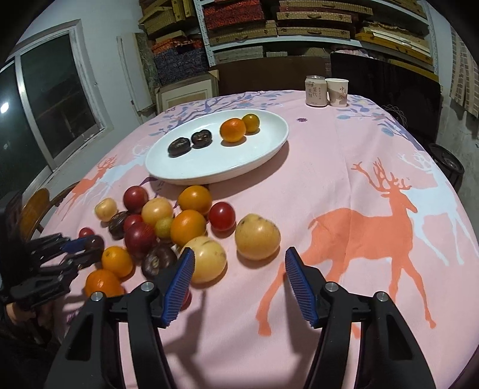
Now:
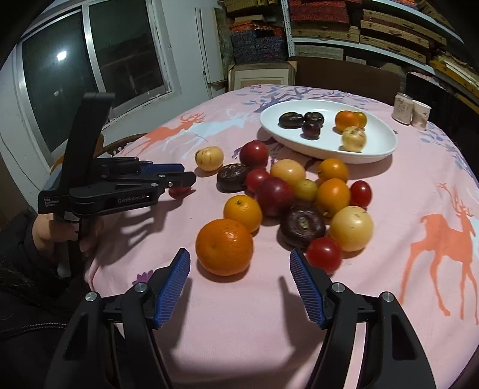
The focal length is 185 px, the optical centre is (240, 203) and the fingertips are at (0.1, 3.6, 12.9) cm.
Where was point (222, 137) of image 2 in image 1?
[124, 181]
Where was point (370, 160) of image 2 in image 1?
[250, 168]
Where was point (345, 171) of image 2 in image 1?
[204, 196]
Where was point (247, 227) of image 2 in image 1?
[115, 274]
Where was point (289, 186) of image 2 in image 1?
[150, 227]
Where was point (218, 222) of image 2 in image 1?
[92, 274]
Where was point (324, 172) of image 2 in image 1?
[181, 204]
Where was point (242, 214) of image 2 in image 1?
[111, 263]
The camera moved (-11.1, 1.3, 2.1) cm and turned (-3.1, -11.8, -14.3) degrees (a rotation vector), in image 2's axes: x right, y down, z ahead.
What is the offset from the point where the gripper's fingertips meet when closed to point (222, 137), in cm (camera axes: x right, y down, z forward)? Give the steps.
Match in image 1: (124, 181)
Lens distortion: too large to triangulate
Depth by eye ≈ 33.0 cm
Right of the camera ≈ -3.4 cm
Down from the camera ≈ -12.4 cm
Offset = (right, down, depth) - fingertips = (-3.4, -12.4, 33.0) - (0.1, 3.6, 12.9) = (-3.5, -16.0, 20.1) cm
Is that point where the fingertips would close? no
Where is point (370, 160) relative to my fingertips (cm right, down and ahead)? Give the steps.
Match in image 1: (250, 168)
Lens distortion: too large to triangulate
Depth by eye ≈ 19.6 cm
Right of the camera ≈ 17.3 cm
Down from the camera ≈ -5.8 cm
Offset = (right, down, depth) - fingertips = (17.3, -5.8, 19.6) - (0.1, 3.6, 12.9) = (17.2, -9.4, 6.7) cm
Is that point where the fingertips would close? no
